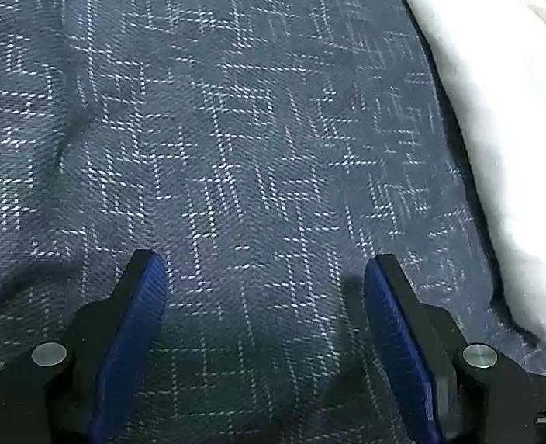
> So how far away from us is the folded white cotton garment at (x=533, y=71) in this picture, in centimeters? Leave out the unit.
20.2
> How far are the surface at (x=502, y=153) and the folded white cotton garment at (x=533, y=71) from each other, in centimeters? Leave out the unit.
6.2
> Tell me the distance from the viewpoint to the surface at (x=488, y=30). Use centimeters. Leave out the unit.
19.8
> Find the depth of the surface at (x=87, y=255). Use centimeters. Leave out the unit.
12.0
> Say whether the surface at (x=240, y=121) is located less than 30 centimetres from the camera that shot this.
Yes
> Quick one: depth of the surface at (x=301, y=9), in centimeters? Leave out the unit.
17.5
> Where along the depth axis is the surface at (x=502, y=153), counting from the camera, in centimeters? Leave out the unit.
17.7
